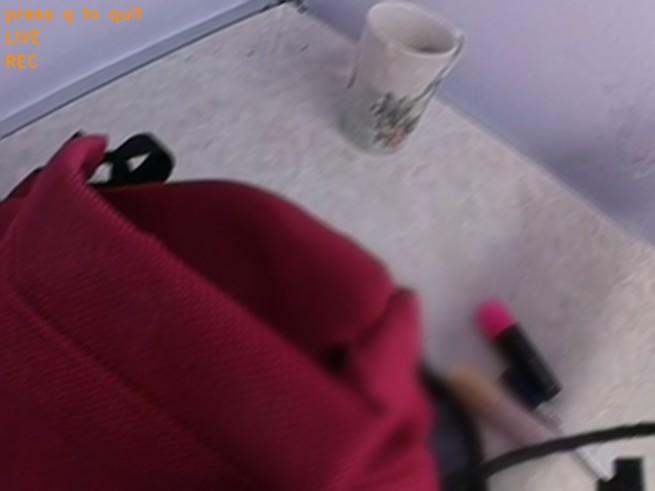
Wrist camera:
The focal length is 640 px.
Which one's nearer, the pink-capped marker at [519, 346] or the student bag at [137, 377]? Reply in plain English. Measured from the camera, the closer of the pink-capped marker at [519, 346] and the student bag at [137, 377] is the student bag.
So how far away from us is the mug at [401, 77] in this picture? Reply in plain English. Looking through the camera, the mug at [401, 77] is about 23.1 inches away.
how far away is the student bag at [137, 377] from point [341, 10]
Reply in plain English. In the real scene, point [341, 10] and the student bag at [137, 377] are separated by 33.2 inches, point to point.
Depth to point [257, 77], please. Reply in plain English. The distance between the lens and point [257, 77] is 27.9 inches.
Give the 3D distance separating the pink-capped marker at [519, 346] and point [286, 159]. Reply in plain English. The segment joining the pink-capped marker at [519, 346] and point [286, 159] has a length of 11.4 inches.
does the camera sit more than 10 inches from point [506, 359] Yes.
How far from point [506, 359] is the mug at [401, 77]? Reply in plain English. The segment joining the mug at [401, 77] and point [506, 359] has a length of 10.8 inches.
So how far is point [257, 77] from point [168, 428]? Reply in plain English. The actual distance between point [257, 77] and point [168, 428] is close to 25.7 inches.
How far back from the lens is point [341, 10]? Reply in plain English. Along the camera's viewing axis, point [341, 10] is 34.0 inches out.
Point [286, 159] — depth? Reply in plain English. Seen from the camera, point [286, 159] lies at a depth of 25.1 inches.
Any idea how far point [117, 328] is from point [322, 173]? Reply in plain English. Straight-line distance, point [117, 328] to point [322, 173]: 21.3 inches.
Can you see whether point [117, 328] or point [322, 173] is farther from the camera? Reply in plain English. Of point [117, 328] and point [322, 173], the one farther from the camera is point [322, 173].
